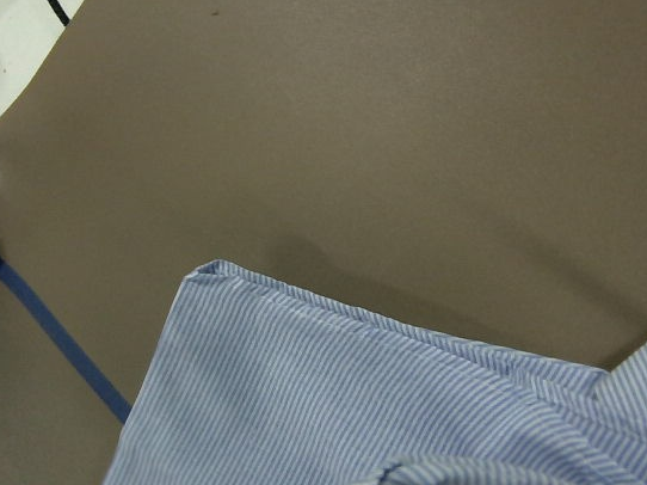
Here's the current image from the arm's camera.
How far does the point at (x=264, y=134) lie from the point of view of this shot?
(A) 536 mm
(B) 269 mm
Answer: B
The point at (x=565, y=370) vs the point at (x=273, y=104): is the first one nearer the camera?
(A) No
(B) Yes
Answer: B
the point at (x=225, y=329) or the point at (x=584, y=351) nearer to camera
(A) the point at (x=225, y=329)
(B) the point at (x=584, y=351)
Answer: B
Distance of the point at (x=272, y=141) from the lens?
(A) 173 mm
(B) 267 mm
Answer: B
